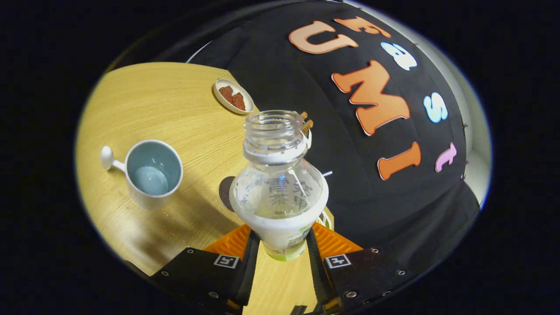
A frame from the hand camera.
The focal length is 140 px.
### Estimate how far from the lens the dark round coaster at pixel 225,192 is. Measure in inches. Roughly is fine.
About 11 inches.

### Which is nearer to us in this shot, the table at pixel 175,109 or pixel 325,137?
The table at pixel 175,109 is in front.

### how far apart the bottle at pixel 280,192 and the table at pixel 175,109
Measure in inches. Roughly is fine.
It comes to 14 inches.

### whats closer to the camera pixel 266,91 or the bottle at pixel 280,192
Looks like the bottle at pixel 280,192.

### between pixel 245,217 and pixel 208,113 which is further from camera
The more distant is pixel 208,113.

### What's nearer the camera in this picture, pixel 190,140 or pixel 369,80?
That's pixel 190,140.

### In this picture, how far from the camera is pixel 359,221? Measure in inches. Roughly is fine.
Estimated at 30 inches.

